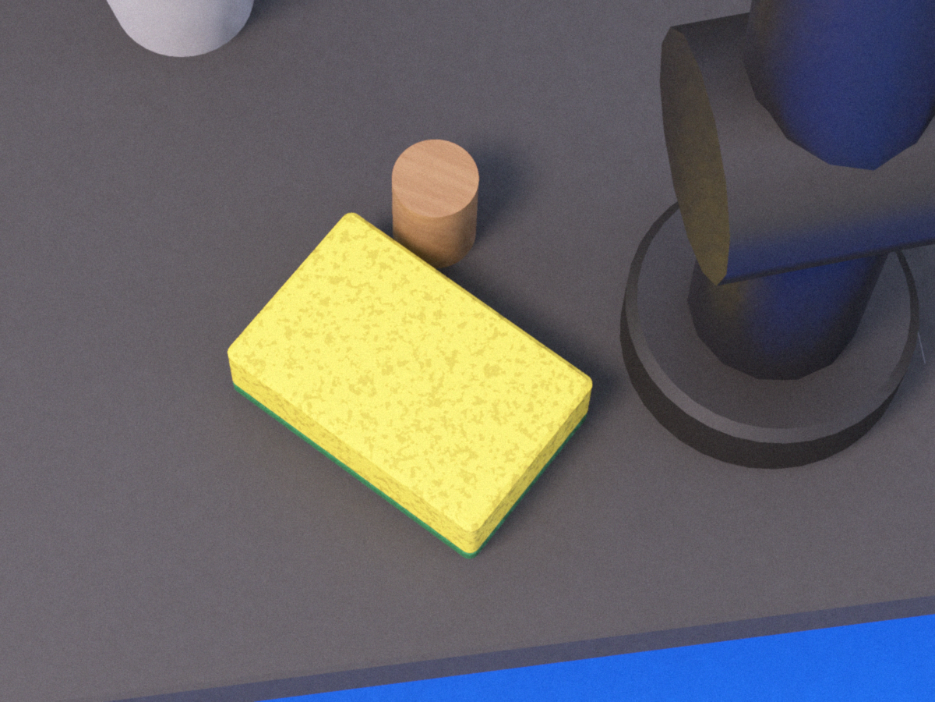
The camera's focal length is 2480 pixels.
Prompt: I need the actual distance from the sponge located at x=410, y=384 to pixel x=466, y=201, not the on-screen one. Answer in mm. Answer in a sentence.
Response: The distance is about 72 millimeters.

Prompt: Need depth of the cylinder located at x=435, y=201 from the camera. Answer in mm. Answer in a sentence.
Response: It's about 916 millimeters away.

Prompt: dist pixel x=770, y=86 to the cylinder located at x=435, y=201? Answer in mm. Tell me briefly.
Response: ~206 millimeters

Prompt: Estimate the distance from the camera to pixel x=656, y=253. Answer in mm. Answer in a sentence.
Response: Its depth is about 921 millimeters.

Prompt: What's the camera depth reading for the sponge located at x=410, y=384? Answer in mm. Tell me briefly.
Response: Roughly 899 millimeters.

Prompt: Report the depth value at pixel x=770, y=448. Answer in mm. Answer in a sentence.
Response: Its depth is about 902 millimeters.

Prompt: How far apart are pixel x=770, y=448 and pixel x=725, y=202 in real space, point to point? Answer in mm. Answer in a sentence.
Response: They're about 172 millimeters apart.

